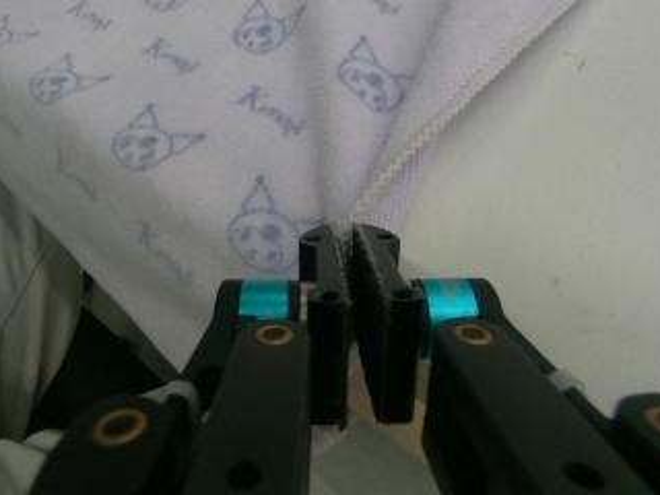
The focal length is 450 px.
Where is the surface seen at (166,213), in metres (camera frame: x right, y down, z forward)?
(-0.046, -0.010, 0.124)

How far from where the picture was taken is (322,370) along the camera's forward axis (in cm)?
7.8

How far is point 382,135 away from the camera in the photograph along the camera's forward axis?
5.10 inches

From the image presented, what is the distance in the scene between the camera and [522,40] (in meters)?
0.14

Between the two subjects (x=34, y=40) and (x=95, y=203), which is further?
(x=34, y=40)

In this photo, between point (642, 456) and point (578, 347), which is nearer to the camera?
point (642, 456)

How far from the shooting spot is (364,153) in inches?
4.52

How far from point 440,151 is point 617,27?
0.07 metres

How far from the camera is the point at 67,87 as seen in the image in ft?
0.51

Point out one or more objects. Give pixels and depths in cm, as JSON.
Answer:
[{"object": "hem there", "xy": [372, 196], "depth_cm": 10.6}, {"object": "cloth", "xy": [203, 93], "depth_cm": 14.5}]

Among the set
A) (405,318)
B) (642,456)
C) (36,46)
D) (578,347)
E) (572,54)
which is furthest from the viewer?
(36,46)

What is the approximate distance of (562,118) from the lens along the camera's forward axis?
130mm

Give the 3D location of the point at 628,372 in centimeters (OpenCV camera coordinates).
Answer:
(6.3, 2.7, 10.0)

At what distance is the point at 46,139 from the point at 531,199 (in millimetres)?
169

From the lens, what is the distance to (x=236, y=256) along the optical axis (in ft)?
0.37

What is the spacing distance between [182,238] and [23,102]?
0.343 ft

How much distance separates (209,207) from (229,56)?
0.07 meters

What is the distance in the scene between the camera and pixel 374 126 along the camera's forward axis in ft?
0.45
